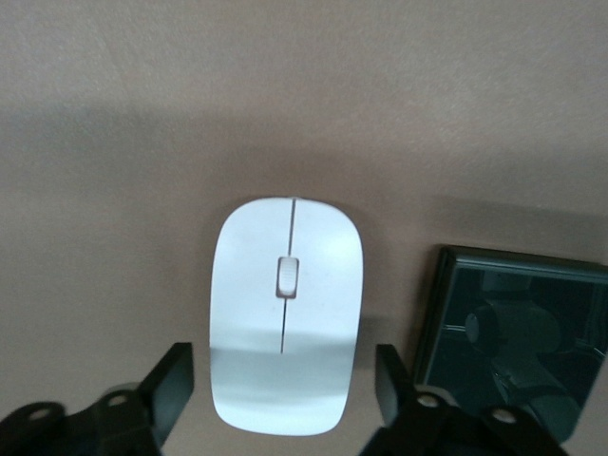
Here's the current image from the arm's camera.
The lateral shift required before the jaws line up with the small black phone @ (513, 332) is nine centimetres right.
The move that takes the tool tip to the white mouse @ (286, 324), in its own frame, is zero centimetres right, three centimetres up and three centimetres back.
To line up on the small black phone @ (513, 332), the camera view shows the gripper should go up.
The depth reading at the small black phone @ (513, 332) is fifteen centimetres.
